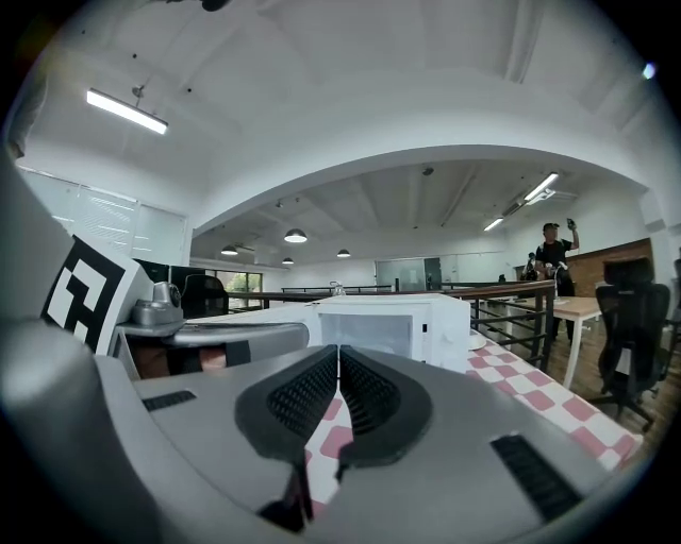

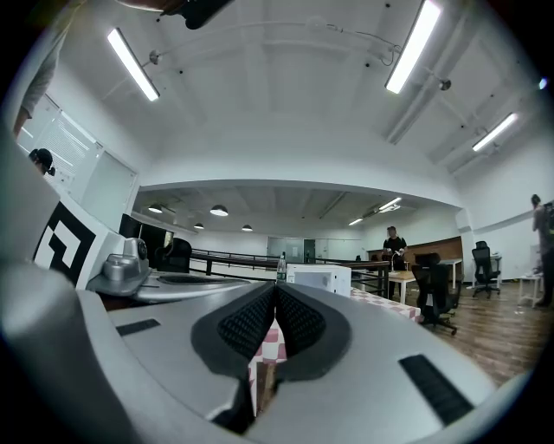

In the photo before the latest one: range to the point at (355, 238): 21 ft
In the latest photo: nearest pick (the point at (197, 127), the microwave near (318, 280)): the microwave near (318, 280)
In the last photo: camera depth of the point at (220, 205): 12 ft
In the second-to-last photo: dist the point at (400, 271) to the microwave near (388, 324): 18 ft
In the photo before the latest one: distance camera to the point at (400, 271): 19 ft
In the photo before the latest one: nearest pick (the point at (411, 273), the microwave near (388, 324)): the microwave near (388, 324)
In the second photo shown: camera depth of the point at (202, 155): 7 ft
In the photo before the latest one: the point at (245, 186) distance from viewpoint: 6 ft
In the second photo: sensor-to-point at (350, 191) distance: 7 ft
